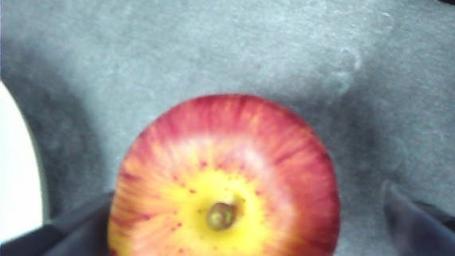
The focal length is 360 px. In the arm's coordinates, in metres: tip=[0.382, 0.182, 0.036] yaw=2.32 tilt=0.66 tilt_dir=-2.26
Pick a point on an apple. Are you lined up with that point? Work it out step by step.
Apple: at (224, 207)
Spot straight below the gripper: (261, 191)
Gap right in the picture ≈ -0.006 m
Gap up in the picture ≈ -0.008 m
Picture right, in the arm's axes = (cos(yaw), sin(yaw)) = (cos(2.32), sin(2.32)) = (-0.681, 0.732)
Picture up, in the arm's axes = (-sin(yaw), cos(yaw)) = (-0.732, -0.681)
Move = gap right × picture right + gap up × picture up = -0.006 × (-0.681, 0.732) + (-0.008) × (-0.732, -0.681) = (0.010, 0.001) m
Goal = tip + move = (0.382, 0.182) + (0.010, 0.001) = (0.392, 0.183) m
Length of the move = √(0.010² + 0.001²) = 0.010 m
Lined up (within 0.02 m)? 0.010 < 0.02, so yes
